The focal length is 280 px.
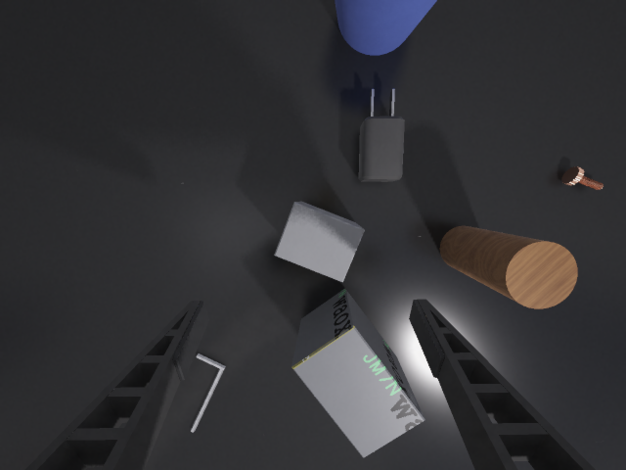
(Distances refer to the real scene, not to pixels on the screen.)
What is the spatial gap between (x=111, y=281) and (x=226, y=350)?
0.336 ft

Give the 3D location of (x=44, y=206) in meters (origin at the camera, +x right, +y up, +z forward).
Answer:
(-0.200, 0.022, 0.211)

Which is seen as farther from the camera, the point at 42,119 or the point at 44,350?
the point at 44,350

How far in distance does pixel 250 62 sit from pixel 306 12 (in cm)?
4.8

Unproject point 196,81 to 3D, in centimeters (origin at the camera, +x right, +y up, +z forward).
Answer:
(-8.1, 10.6, 19.5)

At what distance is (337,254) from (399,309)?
0.283 ft

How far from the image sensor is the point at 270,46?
0.190 m

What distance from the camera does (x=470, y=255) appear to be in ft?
0.522

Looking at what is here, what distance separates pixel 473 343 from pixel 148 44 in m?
0.313

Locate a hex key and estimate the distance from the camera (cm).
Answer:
(211, 389), 22.0 cm

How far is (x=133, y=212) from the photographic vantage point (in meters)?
0.209

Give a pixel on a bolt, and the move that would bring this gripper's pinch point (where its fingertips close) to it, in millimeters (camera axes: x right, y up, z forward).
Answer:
[577, 176], offset (171, 71, 52)

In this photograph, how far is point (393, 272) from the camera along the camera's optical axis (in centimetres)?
20.6

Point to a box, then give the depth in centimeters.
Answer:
(354, 374), 14.9 centimeters

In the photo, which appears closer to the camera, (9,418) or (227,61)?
(227,61)

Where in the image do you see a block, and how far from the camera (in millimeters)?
[319,240], 154 millimeters

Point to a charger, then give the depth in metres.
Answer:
(381, 146), 0.168 metres

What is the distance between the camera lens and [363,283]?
208mm

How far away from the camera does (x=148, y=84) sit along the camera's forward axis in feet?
0.646

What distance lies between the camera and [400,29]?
0.504 feet

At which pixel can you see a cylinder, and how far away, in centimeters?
[513,264], 12.7 centimeters

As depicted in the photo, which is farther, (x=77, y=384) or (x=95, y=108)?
(x=77, y=384)

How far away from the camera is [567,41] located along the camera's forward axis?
18.2 centimetres
